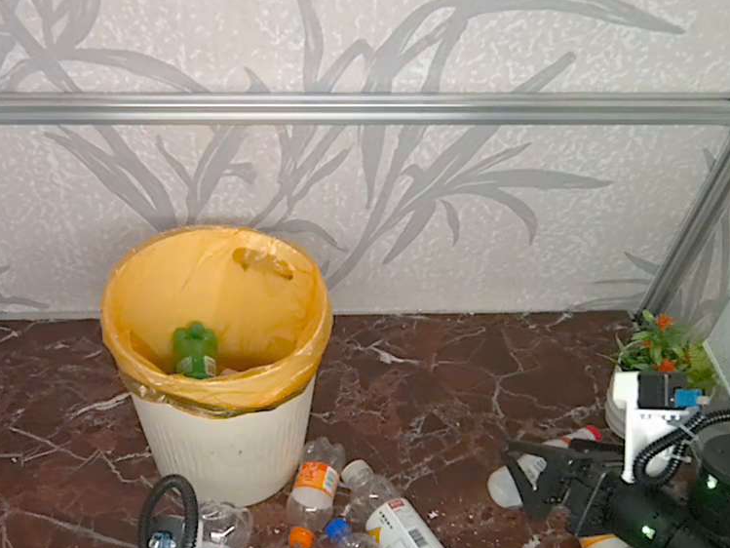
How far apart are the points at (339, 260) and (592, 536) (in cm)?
69.7
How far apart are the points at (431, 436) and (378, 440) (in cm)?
8.0
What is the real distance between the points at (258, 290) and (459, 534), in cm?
42.8
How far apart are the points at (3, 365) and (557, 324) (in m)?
0.931
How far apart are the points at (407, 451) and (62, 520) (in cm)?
50.1
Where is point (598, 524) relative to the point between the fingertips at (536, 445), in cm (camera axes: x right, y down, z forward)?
2.2, 5.8, -8.3
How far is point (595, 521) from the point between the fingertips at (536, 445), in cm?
10.5
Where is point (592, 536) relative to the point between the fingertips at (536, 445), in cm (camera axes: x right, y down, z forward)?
1.9, 7.0, -7.7
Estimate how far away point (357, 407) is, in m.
1.111
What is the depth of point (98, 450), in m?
1.058
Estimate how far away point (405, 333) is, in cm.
121.6
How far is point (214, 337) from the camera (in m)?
1.029
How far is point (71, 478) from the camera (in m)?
1.035
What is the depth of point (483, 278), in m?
1.222
